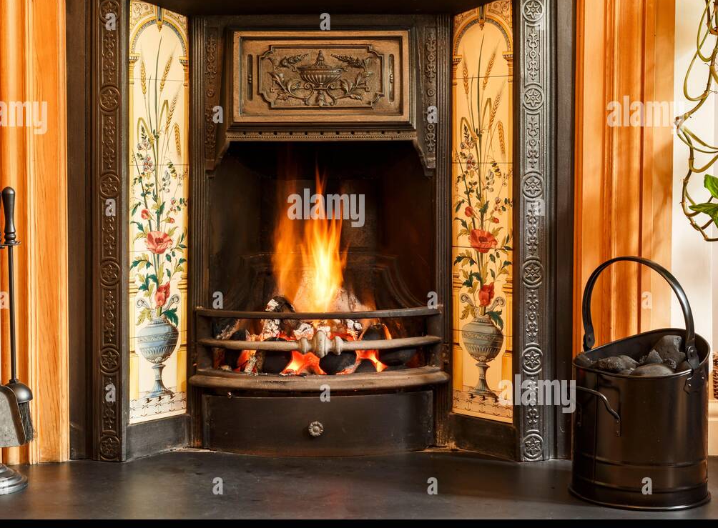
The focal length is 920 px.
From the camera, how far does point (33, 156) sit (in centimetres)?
255

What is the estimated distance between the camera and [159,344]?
9.01 feet

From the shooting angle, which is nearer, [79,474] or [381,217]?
[79,474]

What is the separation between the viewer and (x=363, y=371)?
9.25 ft

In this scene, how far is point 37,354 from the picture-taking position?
258 centimetres

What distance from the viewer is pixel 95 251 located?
2608 mm

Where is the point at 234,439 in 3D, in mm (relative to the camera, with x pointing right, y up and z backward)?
(-369, -520, -2748)

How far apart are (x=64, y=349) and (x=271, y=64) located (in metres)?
1.02

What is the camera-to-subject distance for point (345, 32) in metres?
2.74

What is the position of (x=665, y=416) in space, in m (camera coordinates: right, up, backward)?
(0.74, -0.37, -2.26)

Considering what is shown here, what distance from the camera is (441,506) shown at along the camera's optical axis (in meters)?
2.27

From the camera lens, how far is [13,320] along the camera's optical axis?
233 cm

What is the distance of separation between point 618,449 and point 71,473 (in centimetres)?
143

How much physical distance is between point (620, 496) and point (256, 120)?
142 cm

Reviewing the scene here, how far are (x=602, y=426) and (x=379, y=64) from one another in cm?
121

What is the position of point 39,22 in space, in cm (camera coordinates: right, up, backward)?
(-89, 67, -254)

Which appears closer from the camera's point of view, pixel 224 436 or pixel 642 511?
pixel 642 511

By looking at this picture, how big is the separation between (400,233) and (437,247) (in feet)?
0.56

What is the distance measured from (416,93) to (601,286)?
777mm

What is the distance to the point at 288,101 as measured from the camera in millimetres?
2704
